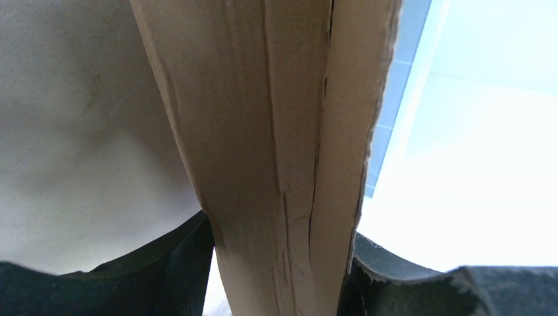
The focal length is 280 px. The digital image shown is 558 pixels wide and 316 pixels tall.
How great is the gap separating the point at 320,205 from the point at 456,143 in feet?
2.724

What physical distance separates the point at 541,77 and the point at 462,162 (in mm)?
289

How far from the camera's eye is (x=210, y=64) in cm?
8.2

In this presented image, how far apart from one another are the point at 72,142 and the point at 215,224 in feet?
0.356

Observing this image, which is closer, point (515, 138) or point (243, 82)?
point (243, 82)

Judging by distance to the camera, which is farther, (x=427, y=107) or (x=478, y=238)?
(x=427, y=107)

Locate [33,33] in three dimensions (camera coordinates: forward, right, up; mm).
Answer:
(130, -116, 59)

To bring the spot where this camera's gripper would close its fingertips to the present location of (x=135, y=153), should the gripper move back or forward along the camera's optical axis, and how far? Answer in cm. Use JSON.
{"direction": "forward", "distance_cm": 6.0}

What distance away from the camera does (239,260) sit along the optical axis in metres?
0.128

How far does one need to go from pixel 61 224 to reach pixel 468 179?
0.864 m

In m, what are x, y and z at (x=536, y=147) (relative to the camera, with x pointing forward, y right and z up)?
(0.737, 0.668, 0.034)

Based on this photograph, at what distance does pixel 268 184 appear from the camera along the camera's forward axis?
4.03 inches

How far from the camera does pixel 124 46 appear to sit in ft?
0.577

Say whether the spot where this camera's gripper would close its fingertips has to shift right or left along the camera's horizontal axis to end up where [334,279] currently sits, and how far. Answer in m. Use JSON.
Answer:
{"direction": "right", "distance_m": 0.027}

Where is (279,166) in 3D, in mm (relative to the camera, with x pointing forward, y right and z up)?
(97, -1, -2)

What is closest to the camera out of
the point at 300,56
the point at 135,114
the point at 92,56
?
the point at 300,56

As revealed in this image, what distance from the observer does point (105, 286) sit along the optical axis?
53 mm

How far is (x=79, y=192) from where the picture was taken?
174mm

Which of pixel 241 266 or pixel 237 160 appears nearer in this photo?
pixel 237 160

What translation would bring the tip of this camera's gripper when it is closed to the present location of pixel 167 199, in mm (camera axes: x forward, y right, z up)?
(112, -99, -11)

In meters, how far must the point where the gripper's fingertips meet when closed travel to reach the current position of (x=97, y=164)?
0.118

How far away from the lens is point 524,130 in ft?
2.468

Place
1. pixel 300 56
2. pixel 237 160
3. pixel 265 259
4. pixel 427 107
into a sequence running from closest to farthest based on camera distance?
pixel 300 56 < pixel 237 160 < pixel 265 259 < pixel 427 107

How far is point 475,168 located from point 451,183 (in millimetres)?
75

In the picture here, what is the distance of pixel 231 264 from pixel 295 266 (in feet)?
0.105

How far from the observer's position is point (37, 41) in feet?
0.436

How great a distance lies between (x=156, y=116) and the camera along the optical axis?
21.8 cm
